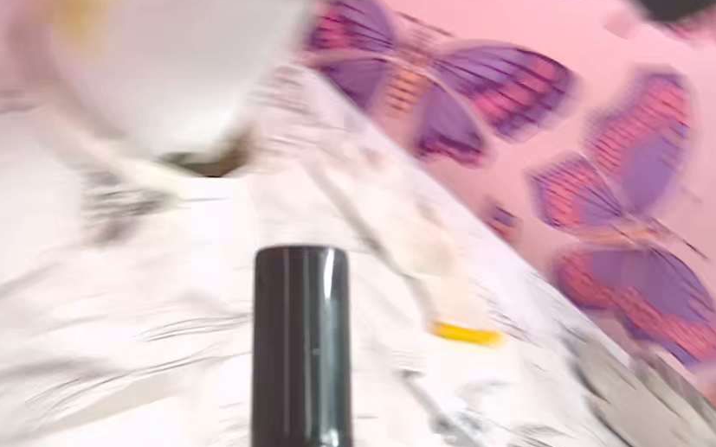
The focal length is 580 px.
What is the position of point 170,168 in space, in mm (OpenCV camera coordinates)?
(-106, -29, 316)

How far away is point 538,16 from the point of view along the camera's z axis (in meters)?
0.60

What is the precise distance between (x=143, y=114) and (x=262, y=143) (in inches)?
5.30

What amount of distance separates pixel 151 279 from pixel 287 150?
202 mm

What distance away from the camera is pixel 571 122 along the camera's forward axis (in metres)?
0.62

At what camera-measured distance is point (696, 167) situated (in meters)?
0.60

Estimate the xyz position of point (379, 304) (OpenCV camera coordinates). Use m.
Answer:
(0.011, 0.051, 0.393)

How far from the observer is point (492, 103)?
0.64 metres

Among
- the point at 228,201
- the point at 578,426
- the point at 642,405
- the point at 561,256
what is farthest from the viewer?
the point at 561,256

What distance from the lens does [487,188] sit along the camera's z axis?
671mm

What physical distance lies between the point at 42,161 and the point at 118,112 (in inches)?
1.86

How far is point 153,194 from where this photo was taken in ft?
1.05

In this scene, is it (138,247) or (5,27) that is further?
(5,27)

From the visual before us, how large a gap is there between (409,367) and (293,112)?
0.25 meters

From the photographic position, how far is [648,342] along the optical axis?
67.0 cm

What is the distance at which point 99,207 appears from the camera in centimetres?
28.5

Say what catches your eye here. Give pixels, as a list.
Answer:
- black cap [300,392]

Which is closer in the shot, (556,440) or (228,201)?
(228,201)
